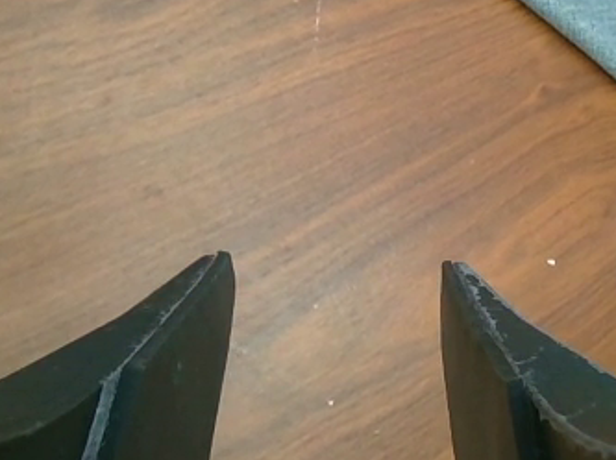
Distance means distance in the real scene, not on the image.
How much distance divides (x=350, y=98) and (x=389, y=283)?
0.095 metres

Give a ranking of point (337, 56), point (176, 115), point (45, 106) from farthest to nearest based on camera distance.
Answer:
point (337, 56) > point (176, 115) > point (45, 106)

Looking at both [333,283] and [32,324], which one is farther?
[333,283]

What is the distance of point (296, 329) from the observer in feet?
1.145

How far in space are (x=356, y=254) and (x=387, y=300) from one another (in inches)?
1.15

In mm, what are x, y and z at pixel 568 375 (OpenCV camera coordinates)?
(32, 18, 87)

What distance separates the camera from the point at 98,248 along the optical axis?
31.5cm

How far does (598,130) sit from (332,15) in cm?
18.3

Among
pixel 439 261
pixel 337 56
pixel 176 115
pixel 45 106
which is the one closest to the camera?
pixel 45 106

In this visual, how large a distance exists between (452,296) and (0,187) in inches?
9.17

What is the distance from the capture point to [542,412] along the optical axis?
0.074 m

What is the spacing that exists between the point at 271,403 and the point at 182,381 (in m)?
0.241

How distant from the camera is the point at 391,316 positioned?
1.207 feet

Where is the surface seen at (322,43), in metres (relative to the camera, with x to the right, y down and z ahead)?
(0.008, -0.093, 0.351)

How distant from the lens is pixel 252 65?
0.338m

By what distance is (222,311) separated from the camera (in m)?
0.142

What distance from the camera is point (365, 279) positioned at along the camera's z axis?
0.362 m

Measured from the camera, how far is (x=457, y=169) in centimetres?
38.2

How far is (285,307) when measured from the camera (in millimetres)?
347

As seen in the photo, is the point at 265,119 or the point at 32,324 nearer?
the point at 32,324

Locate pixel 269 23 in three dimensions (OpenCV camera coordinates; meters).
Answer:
(-0.018, -0.099, 0.341)

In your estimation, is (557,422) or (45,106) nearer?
(557,422)

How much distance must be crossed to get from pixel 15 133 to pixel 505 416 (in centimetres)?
26.9
